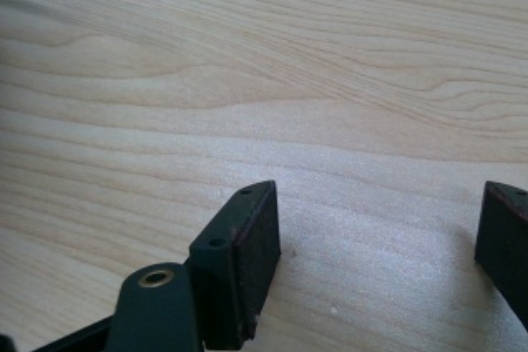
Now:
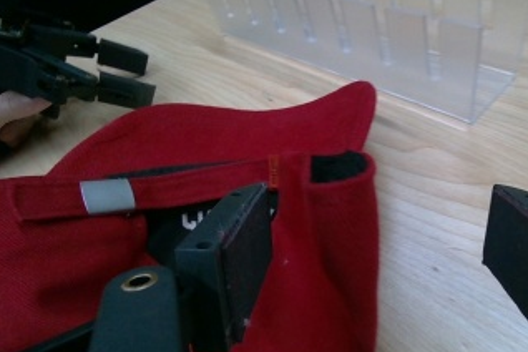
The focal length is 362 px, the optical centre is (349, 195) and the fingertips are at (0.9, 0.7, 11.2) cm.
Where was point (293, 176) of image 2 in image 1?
out of view
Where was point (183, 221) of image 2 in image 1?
out of view
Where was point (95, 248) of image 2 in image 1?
out of view
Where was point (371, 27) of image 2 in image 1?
out of view
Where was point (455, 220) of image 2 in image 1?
[120, 129]
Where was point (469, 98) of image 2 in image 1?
out of view
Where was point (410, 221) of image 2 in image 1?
[49, 145]
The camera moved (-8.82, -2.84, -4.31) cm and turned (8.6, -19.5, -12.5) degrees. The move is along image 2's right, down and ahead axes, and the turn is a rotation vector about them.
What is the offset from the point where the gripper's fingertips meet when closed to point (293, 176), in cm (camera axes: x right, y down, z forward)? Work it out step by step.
Match in image 1: out of view, so can't triangulate
Depth ≈ 18.7 cm
Right of the camera = (x − centre x) × depth ÷ focal length = (293 − 349) × 18.7 ÷ 362 = -2.9 cm
Down from the camera = (y − centre y) × depth ÷ focal length = (176 − 195) × 18.7 ÷ 362 = -1.0 cm
From the fingertips = (right, down, depth) − fingertips = (-2.9, -1.0, 18.7) − (0.9, 0.7, 11.2) = (-3.8, -1.7, 7.5) cm
Would the fingertips close on that exact spot? no
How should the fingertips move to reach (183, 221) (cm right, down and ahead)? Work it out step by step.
Match in image 1: out of view, so can't triangulate
Depth ≈ 20.1 cm
Right of the camera = (x − centre x) × depth ÷ focal length = (183 − 349) × 20.1 ÷ 362 = -9.2 cm
Down from the camera = (y − centre y) × depth ÷ focal length = (221 − 195) × 20.1 ÷ 362 = 1.4 cm
From the fingertips = (right, down, depth) − fingertips = (-9.2, 1.4, 20.1) − (0.9, 0.7, 11.2) = (-10.1, 0.7, 8.9) cm
Would the fingertips close on that exact spot? no
